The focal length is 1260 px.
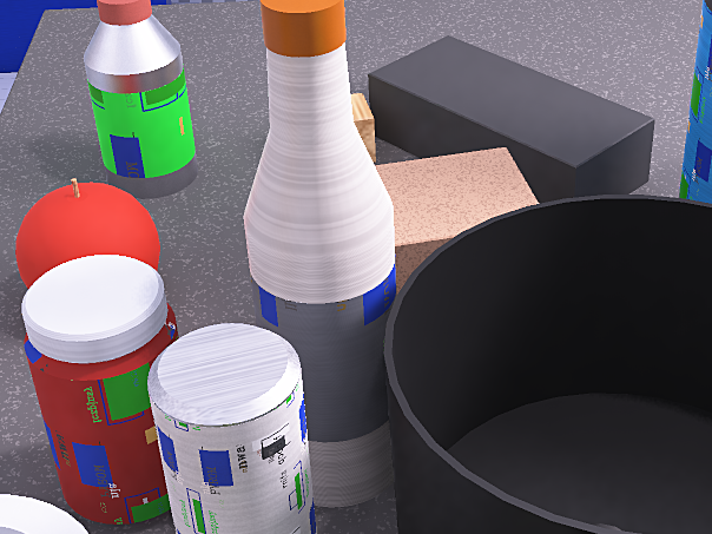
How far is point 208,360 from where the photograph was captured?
17.33 inches

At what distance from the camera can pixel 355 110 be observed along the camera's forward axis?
78.5cm

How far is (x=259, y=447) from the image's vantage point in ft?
1.41

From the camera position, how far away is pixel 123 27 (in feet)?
2.38

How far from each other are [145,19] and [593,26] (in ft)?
1.22

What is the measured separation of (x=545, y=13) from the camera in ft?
3.16

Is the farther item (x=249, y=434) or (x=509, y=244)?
(x=509, y=244)

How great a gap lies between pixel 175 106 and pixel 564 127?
23.0cm

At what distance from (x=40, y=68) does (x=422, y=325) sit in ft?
1.66

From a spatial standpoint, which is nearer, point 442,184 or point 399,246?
point 399,246

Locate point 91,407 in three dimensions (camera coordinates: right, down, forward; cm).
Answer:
(-10.7, 5.7, 51.2)

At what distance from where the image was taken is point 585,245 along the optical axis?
55.8cm

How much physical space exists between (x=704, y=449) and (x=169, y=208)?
13.99 inches

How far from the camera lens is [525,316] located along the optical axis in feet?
1.88

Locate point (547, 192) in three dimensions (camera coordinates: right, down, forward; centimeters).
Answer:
(11.1, -4.3, 72.5)

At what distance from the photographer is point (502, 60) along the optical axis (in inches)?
31.73

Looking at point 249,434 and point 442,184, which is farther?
point 442,184

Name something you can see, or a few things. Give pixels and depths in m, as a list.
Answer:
- jar (100,382): 0.505 m
- bottle (323,244): 0.480 m
- box (514,114): 0.749 m
